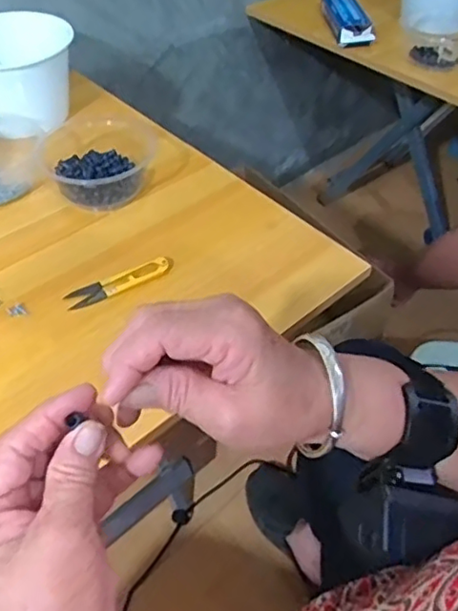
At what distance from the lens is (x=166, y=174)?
68.4cm

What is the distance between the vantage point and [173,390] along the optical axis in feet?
0.918

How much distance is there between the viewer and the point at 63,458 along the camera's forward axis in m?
0.269

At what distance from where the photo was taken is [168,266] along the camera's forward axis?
0.589 metres

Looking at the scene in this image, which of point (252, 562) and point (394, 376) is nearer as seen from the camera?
point (394, 376)

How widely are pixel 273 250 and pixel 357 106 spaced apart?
781 mm

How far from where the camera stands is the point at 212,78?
1.026m

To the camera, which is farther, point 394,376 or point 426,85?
point 426,85

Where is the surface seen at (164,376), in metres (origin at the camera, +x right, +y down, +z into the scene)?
(-0.030, 0.031, 0.280)

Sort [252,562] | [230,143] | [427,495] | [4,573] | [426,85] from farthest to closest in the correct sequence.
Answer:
1. [230,143]
2. [252,562]
3. [426,85]
4. [427,495]
5. [4,573]

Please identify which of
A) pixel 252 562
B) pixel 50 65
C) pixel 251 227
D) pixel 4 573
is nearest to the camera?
pixel 4 573

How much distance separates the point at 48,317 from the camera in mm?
554

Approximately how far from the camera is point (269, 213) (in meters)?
0.635

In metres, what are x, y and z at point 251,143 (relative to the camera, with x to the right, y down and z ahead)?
(0.046, -0.331, 1.184)

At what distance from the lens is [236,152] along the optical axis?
1.162m

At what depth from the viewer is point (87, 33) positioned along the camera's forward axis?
2.745 feet

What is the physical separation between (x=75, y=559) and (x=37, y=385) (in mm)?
281

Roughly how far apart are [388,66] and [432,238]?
360 millimetres

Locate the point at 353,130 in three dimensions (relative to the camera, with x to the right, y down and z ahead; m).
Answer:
(0.280, -0.396, 1.308)

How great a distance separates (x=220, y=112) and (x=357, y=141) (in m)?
0.394

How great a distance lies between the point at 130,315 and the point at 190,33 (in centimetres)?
59.2

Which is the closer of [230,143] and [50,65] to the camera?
[50,65]

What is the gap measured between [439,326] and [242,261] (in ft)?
1.979
